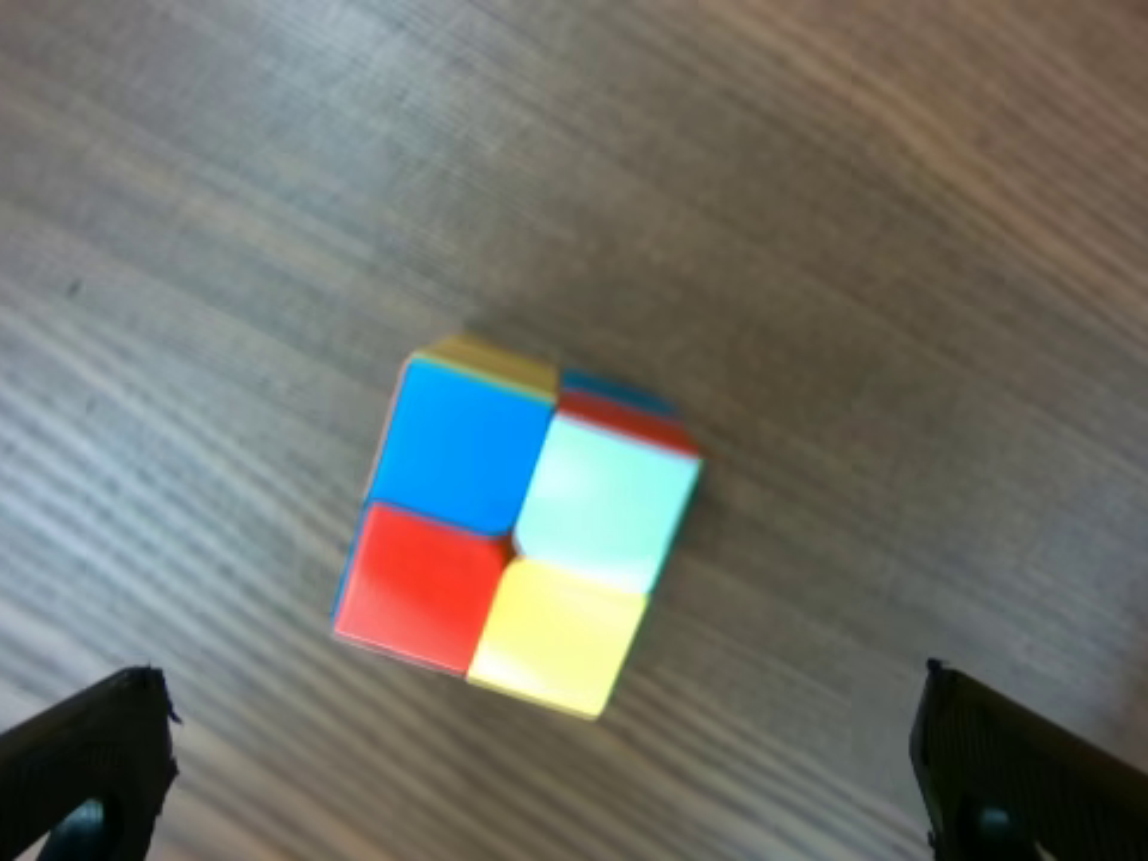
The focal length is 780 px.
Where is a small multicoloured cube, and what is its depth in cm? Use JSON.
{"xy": [536, 465], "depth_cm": 12.3}
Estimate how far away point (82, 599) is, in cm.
18.6
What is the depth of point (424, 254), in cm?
16.7
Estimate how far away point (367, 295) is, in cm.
16.9
